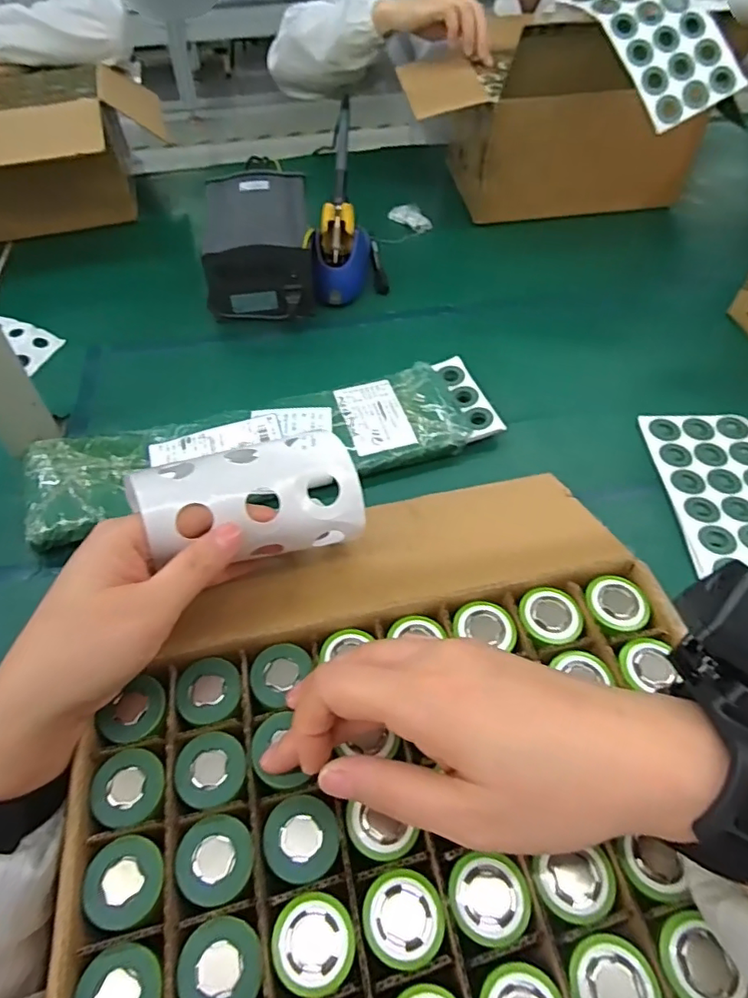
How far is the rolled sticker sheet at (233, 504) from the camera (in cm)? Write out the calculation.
Opposite edges: (142, 523), (359, 479)
Actual size ≈ 11.6 cm
Size in pixels = √((359 − 142)² + (523 − 479)²) = 221 px
Focal length ≈ 570 px
Depth = focal length × actual size / size in pixels = 570 × 11.6 / 221 = 29.9 cm
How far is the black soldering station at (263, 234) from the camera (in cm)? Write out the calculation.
Opposite edges: (257, 167), (257, 319)
Actual size ≈ 19.5 cm
Size in pixels = 319 − 167 = 152 px
Depth = focal length × actual size / size in pixels = 570 × 19.5 / 152 = 73.1 cm
